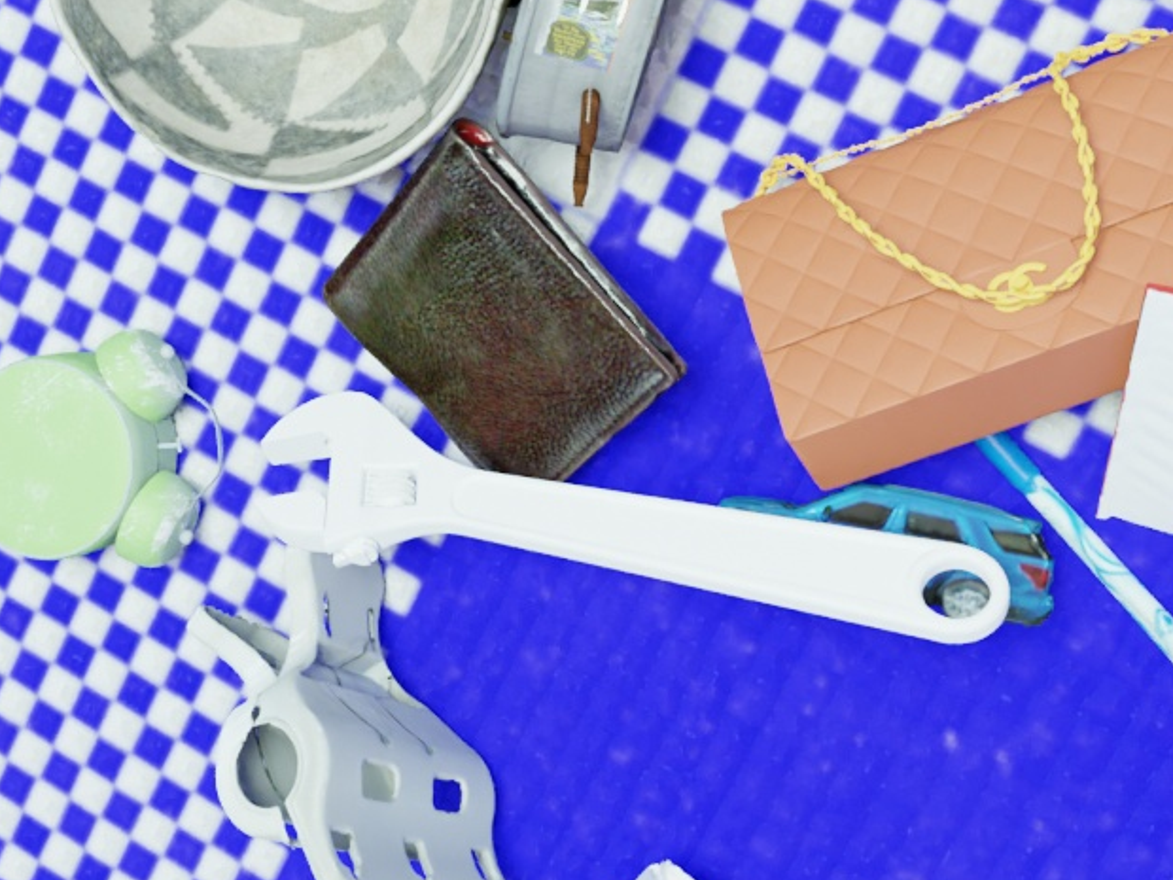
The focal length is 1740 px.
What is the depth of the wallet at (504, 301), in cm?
63.4
